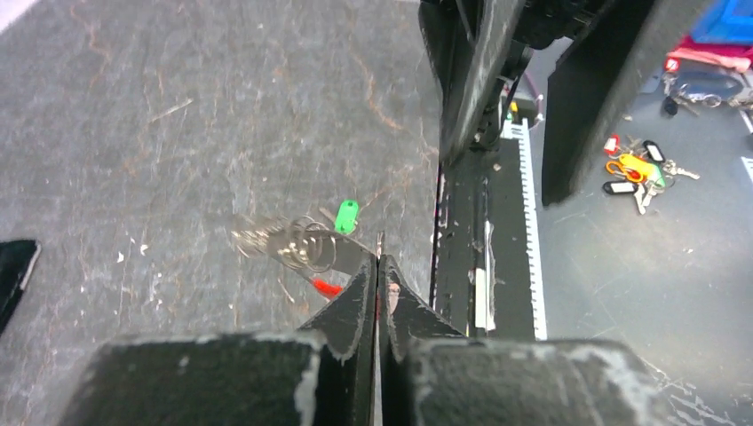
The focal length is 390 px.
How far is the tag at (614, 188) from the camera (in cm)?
55.2
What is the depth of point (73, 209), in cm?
45.2
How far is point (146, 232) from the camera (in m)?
0.444
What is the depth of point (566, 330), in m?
0.422
